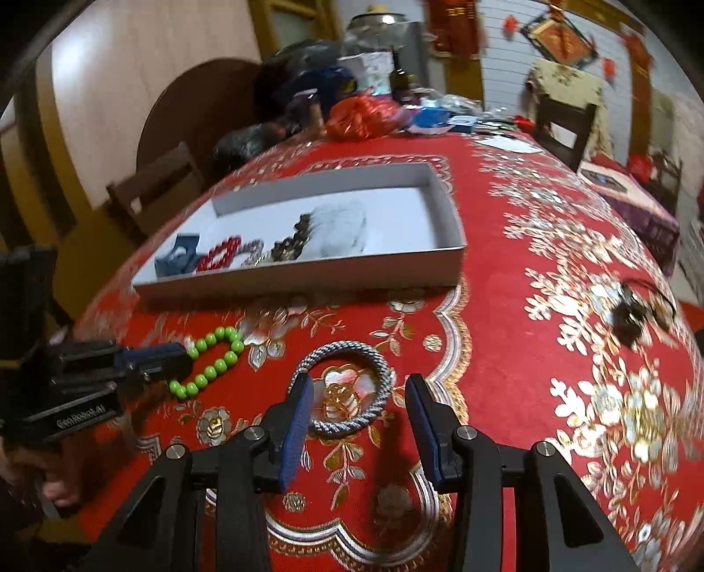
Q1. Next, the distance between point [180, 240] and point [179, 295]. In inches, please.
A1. 3.8in

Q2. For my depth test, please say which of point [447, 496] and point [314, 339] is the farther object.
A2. Point [314, 339]

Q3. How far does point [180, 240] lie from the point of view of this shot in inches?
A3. 11.0in

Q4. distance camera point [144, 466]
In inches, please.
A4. 4.8in

